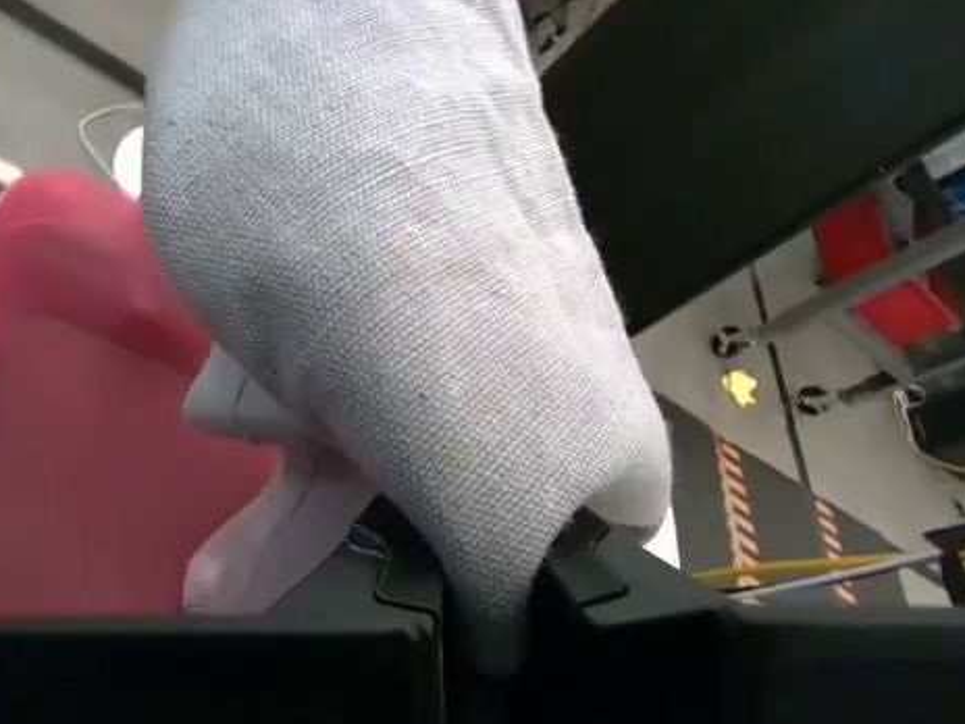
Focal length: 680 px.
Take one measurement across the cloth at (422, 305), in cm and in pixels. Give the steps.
True size ~ 5.5 cm
Opposite edges: (244, 369), (591, 246)
Size in the image = sqrt((591 - 244)**2 + (369 - 246)**2) = 368 px
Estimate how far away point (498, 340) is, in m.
0.08
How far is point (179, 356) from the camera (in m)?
0.24
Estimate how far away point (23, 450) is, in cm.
20.9
